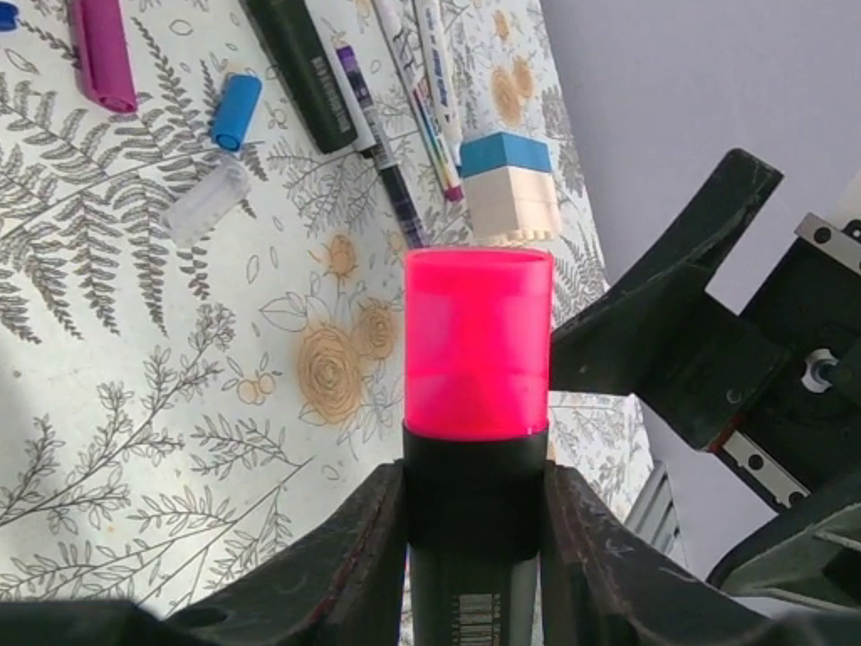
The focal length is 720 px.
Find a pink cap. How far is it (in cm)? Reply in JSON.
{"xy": [475, 291], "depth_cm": 12.1}
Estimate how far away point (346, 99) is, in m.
0.33
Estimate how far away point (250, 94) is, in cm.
28.3
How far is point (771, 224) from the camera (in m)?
0.59
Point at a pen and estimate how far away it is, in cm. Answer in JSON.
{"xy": [381, 153], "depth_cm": 35.9}
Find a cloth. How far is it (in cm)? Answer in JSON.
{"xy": [89, 405], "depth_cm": 22.3}
